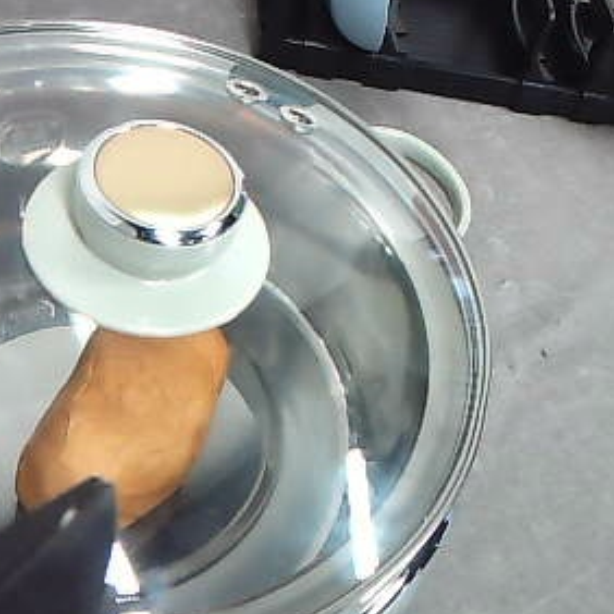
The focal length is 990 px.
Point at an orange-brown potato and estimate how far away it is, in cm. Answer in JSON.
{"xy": [129, 414], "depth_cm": 33.1}
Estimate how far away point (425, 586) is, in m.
0.445
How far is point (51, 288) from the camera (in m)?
0.279
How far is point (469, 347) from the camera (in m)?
0.362
